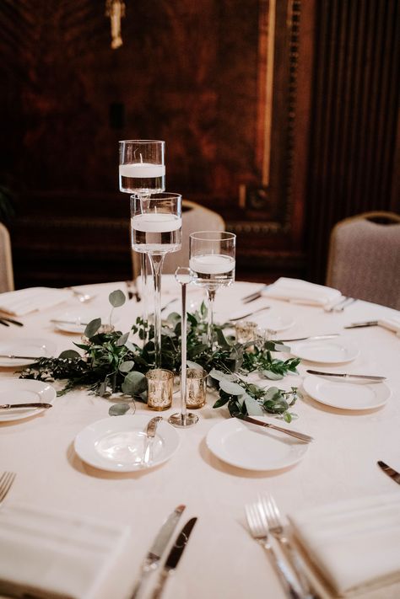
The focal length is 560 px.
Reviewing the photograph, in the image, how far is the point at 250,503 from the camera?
35.7 inches

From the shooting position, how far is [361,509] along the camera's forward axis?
0.86 m

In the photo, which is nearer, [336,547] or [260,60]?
[336,547]

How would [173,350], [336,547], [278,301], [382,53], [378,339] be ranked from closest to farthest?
[336,547], [173,350], [378,339], [278,301], [382,53]

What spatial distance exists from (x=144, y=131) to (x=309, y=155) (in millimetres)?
1042

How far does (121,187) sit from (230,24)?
7.60 feet

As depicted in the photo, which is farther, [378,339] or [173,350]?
[378,339]

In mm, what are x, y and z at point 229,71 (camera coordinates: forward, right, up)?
(3406, 181, 1380)

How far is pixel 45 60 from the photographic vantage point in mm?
3494

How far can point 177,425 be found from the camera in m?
1.15

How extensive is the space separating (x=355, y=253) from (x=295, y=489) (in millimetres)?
1673

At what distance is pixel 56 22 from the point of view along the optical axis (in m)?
3.42

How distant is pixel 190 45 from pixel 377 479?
3047mm

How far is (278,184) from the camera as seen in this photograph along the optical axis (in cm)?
358

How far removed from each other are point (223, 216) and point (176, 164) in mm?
444

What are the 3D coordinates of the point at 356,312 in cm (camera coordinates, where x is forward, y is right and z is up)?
(187, 52, -4)

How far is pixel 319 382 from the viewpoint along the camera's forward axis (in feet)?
4.40

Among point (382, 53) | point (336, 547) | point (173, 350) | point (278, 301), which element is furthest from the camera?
point (382, 53)

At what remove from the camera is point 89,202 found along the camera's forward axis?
145 inches

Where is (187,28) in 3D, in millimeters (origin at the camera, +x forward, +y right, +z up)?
(3350, -73, 1613)

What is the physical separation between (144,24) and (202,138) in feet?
2.44

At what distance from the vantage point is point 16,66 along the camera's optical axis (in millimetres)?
3523

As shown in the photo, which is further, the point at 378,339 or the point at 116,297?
the point at 378,339
